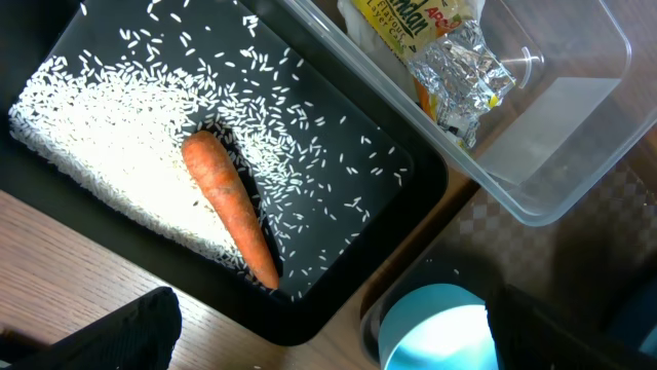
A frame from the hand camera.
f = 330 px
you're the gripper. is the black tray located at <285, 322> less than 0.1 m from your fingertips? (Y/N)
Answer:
N
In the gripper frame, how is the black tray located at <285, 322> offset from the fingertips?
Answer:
You'd move 0.037 m left, 0.152 m down and 0.128 m forward.
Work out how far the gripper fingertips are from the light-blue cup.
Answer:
I estimate 0.256 m.
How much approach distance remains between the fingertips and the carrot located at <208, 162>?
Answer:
0.134 m from the fingertips.
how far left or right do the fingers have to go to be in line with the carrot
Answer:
0.080 m left, more or less.
